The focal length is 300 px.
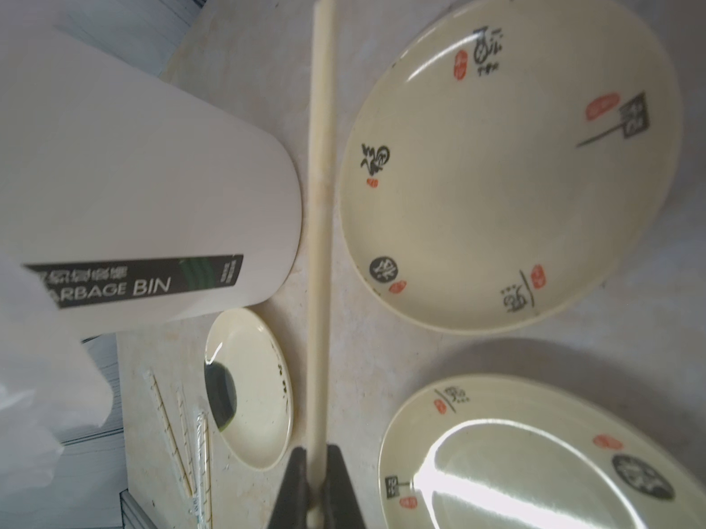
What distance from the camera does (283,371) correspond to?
24.7 centimetres

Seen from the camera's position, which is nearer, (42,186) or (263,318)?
(42,186)

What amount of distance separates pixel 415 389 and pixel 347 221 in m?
0.111

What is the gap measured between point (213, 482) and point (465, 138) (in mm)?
446

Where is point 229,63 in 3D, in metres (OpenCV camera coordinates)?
(-0.131, -0.195, 0.311)

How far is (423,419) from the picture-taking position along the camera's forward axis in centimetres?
18.3

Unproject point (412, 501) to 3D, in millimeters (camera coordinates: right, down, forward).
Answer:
(37, 142, 191)

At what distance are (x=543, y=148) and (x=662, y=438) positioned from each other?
12.2 centimetres

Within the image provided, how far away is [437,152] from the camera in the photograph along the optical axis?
183 millimetres

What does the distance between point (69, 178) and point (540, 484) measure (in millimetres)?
257

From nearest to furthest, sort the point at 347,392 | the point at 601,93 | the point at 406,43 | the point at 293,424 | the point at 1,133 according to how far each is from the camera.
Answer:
the point at 1,133, the point at 601,93, the point at 406,43, the point at 347,392, the point at 293,424

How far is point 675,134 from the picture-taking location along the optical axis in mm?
125

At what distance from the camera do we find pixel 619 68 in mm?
135

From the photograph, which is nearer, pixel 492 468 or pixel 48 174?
pixel 48 174

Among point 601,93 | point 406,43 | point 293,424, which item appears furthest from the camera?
point 293,424

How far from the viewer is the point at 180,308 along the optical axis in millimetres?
193

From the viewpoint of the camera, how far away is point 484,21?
163 mm

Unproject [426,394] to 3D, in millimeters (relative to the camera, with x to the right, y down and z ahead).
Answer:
(41, 70, 175)

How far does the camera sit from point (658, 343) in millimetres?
133

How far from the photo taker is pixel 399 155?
0.641 ft

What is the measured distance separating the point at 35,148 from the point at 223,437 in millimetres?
295

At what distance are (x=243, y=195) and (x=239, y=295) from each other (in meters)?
0.077

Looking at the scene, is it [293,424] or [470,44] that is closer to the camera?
[470,44]
